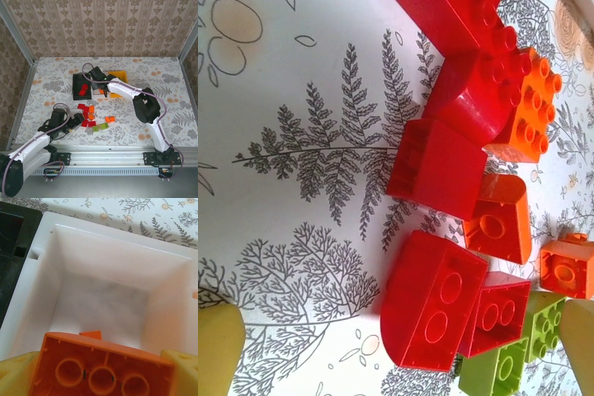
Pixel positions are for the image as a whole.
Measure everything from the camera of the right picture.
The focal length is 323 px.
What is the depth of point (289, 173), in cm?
10.0
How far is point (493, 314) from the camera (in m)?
0.152
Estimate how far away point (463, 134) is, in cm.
13.9
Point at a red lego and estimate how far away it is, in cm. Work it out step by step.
Location: (434, 309)
Edge pixels: (405, 367), (452, 241)
Size in pixels = sqrt((452 - 405)**2 + (367 - 241)**2) = 134 px
Actual size ~ 4.7 cm
Depth = focal length * actual size / size in pixels = 323 * 4.7 / 134 = 11.3 cm
